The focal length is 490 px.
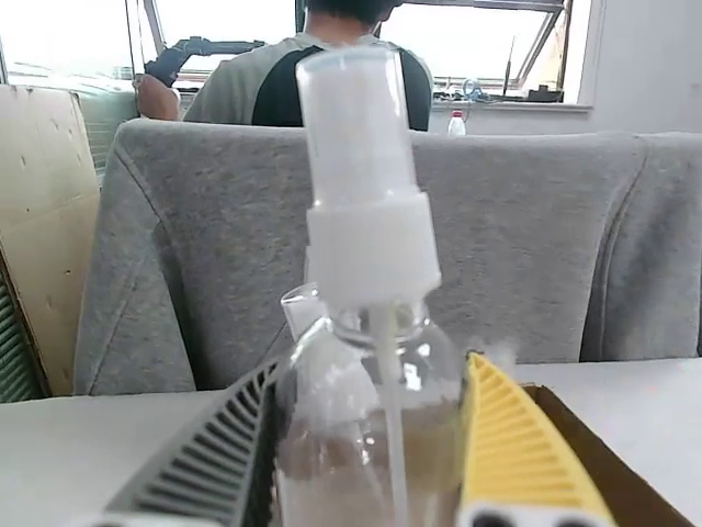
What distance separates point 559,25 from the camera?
2.424 m

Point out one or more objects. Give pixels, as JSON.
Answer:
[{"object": "capped spray bottle", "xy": [368, 351]}]

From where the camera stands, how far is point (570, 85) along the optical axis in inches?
98.01

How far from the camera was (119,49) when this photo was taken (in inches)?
74.51

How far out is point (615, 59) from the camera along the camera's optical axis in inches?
95.28

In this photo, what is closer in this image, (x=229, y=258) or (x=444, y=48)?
(x=229, y=258)

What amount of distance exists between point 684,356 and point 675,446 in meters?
0.145

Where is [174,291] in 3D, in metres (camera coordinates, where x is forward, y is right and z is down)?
(0.377, -0.135, 0.020)

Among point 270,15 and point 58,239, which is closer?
point 58,239

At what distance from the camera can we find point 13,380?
0.848 m

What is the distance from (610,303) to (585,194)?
0.410 feet

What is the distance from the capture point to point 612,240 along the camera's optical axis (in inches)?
16.08

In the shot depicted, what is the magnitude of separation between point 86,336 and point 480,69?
2.460 metres

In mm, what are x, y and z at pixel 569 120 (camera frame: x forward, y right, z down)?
(2497, 1094, -728)

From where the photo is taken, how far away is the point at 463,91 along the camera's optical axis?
2.482 m

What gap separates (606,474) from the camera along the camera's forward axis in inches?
9.43

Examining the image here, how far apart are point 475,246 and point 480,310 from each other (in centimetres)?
5.4

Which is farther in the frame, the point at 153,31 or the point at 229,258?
the point at 153,31
